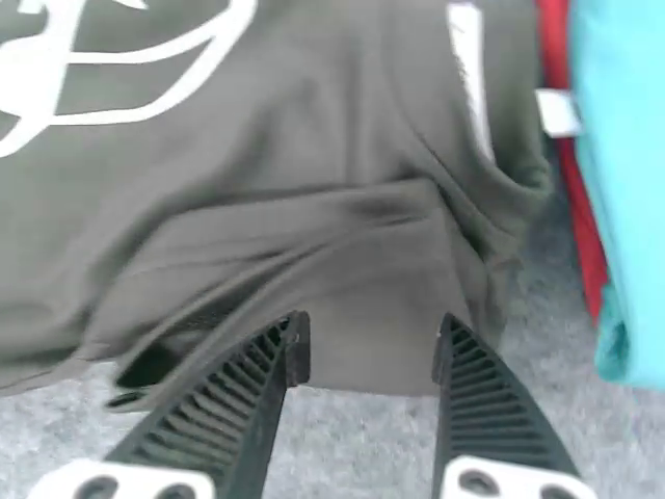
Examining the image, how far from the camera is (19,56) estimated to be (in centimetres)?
15.8

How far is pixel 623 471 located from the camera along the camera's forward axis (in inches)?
7.58

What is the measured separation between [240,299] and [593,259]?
12.3 centimetres

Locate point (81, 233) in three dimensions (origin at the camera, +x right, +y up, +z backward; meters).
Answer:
(-0.091, 0.006, -0.164)

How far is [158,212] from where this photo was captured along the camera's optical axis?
6.21 inches

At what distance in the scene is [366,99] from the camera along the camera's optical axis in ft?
0.499

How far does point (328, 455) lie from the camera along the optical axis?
18.1 centimetres

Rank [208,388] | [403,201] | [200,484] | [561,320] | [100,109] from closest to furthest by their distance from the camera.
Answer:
[200,484]
[208,388]
[403,201]
[100,109]
[561,320]

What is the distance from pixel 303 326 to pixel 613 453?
5.96 inches

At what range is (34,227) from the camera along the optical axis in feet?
0.539

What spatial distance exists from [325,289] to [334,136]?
0.173 ft

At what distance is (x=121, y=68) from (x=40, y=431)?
5.29 inches

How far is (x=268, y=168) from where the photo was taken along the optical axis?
165 millimetres

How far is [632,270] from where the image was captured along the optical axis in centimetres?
13.5

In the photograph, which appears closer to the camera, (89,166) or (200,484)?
(200,484)

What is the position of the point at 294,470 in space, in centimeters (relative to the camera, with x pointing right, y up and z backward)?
(-1.8, -8.5, -18.1)

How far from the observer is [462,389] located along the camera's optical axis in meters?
0.099

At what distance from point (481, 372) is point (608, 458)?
0.131m

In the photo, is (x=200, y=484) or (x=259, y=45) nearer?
(x=200, y=484)

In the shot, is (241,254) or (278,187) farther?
(278,187)

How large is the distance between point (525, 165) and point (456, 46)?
0.040 metres

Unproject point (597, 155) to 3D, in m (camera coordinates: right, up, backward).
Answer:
(0.077, 0.029, -0.142)

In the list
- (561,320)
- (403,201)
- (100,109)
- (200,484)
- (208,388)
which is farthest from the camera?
(561,320)
